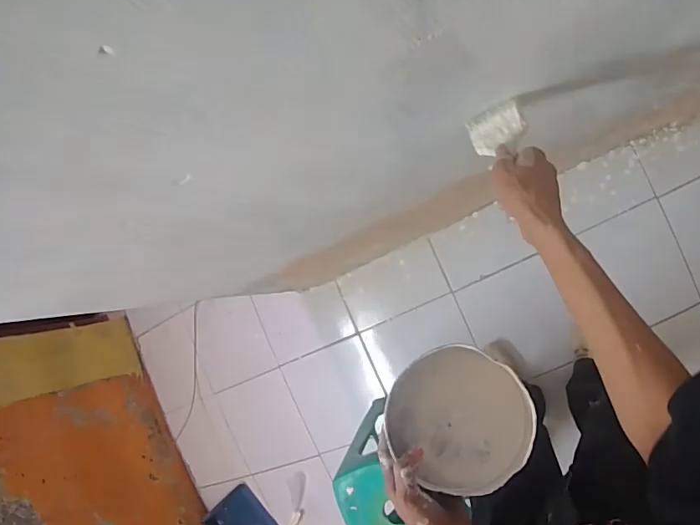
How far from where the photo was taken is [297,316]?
1506 millimetres

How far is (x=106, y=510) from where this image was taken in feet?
4.246

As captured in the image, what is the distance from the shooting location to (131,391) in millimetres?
1609

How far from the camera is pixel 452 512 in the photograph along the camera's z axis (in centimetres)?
45.0

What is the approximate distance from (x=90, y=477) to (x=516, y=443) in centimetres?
132.7

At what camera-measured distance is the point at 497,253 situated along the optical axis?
4.146 feet

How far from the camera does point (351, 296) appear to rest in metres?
1.453

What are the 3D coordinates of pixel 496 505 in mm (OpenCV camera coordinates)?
(200, 357, 670)

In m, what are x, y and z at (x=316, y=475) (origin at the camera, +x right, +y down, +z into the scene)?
(-0.124, 0.651, 1.498)

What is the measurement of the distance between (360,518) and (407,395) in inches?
23.77

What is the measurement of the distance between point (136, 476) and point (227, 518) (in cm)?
35.7

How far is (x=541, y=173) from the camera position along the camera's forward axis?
486 millimetres

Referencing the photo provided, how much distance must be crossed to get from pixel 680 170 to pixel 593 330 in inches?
36.38

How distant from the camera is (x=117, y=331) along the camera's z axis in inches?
64.96

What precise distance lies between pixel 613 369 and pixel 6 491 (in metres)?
1.403

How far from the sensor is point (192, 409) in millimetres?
1616

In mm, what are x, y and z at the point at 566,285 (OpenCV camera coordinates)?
(195, 22, 439)
